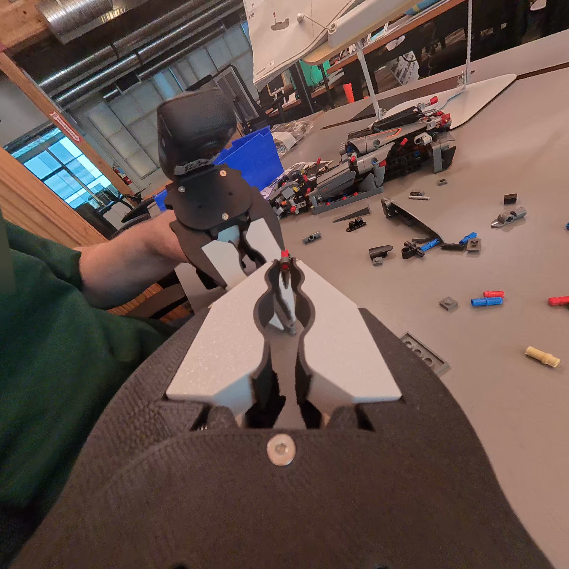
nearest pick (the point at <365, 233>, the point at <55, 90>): point at <365, 233>
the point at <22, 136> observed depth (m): 4.22
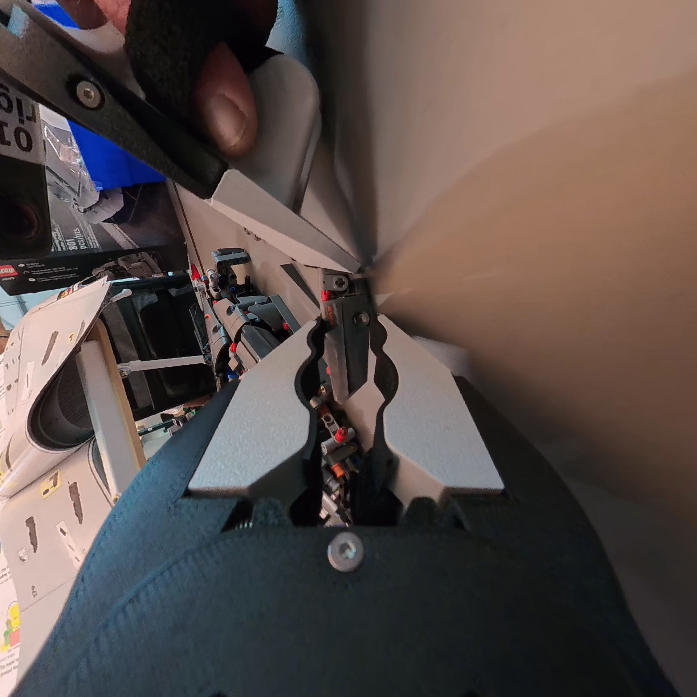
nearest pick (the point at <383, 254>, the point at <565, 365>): point at <565, 365>
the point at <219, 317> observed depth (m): 0.25
